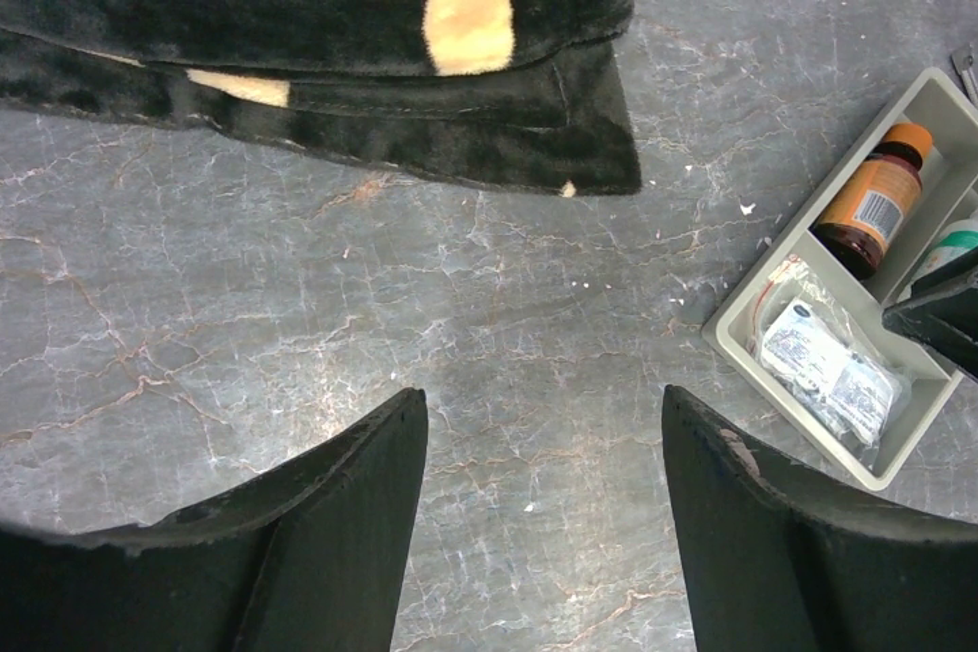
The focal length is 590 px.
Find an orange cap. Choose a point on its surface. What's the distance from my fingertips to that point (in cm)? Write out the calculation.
Where the fingertips would meet: at (542, 401), depth ≈ 14.9 cm
Orange cap: at (906, 132), depth ≈ 35.9 cm
Ahead = object depth − fingertip depth = 35.9 − 14.9 = 21.0 cm
Right of the fingertips ≈ 22.2 cm
Down from the fingertips ≈ -13.9 cm
Straight-line distance = √(ahead² + right² + down²) = √(21.0² + 22.2² + (-13.9)²) = 33.6 cm
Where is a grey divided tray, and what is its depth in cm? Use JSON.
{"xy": [974, 166], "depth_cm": 38.1}
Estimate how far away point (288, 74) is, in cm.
27.6
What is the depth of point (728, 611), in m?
0.09
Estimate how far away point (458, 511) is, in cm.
32.5
